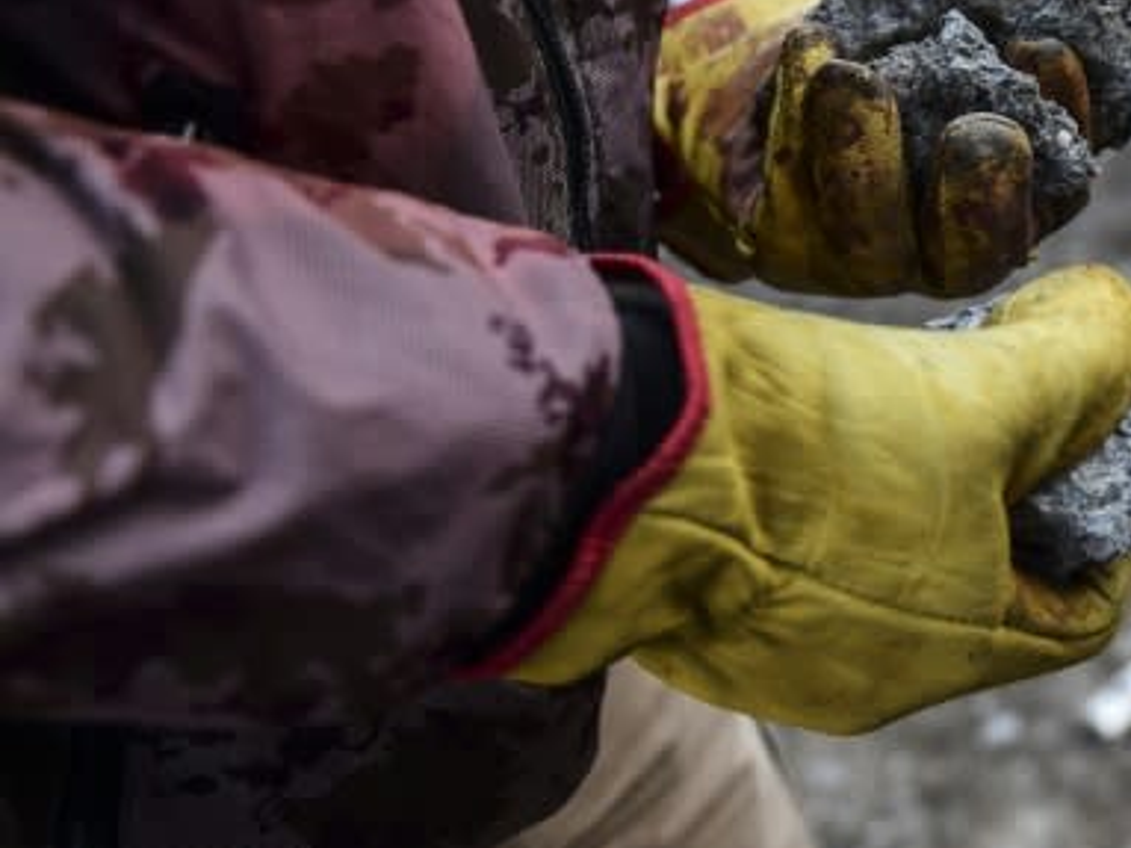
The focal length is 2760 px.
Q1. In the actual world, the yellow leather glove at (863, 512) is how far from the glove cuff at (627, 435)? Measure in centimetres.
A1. Approximately 7.7 centimetres.

